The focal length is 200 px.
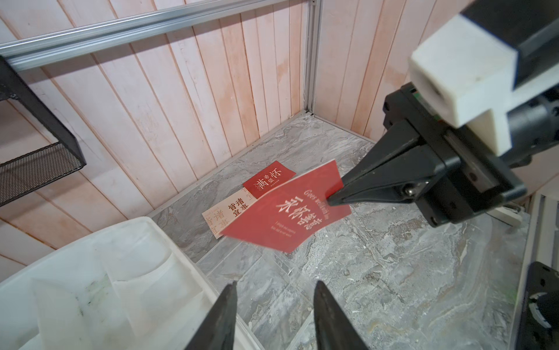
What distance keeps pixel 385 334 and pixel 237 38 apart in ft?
2.289

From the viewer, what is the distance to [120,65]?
388 millimetres

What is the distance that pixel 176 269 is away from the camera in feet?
0.747

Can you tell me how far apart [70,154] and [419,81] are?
0.449 m

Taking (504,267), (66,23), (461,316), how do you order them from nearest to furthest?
(66,23) → (461,316) → (504,267)

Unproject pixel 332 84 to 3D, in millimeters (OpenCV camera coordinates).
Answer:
(215, -331, 733)

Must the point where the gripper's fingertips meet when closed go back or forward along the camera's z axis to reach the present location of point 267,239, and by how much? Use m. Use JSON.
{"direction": "forward", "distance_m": 0.064}

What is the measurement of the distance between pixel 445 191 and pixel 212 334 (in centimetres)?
16.4

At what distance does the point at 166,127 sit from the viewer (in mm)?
498

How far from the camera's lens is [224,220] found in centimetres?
50.4

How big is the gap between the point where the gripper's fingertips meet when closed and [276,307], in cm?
33.6

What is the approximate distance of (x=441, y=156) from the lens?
0.123 meters

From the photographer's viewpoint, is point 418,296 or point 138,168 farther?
point 138,168

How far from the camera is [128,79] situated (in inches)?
16.02

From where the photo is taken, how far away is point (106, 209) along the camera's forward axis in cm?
48.0

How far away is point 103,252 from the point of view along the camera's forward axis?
22.1 cm

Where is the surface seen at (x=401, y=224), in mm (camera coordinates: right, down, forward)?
(306, 102, 472)

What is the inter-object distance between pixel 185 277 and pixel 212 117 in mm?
455

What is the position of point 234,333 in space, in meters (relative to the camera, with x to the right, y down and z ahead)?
(-0.018, 0.065, 0.089)

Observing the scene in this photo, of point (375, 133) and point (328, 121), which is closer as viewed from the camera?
point (375, 133)

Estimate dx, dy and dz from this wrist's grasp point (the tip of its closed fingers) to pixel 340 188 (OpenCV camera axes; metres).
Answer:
(0.052, -0.044, 0.059)

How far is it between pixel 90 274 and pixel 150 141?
338mm

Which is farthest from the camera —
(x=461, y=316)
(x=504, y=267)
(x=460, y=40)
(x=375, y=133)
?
(x=375, y=133)

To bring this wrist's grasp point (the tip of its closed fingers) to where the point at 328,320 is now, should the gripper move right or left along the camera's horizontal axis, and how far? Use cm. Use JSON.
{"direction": "right", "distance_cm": 1.9}

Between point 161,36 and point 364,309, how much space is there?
65.4 centimetres

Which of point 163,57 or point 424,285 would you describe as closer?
point 424,285

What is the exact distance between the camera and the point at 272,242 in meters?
0.166
